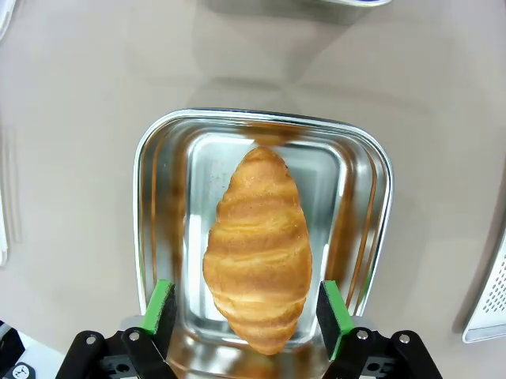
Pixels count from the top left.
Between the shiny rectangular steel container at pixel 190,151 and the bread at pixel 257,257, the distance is three inches.
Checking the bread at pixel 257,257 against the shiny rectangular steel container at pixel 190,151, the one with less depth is the bread.
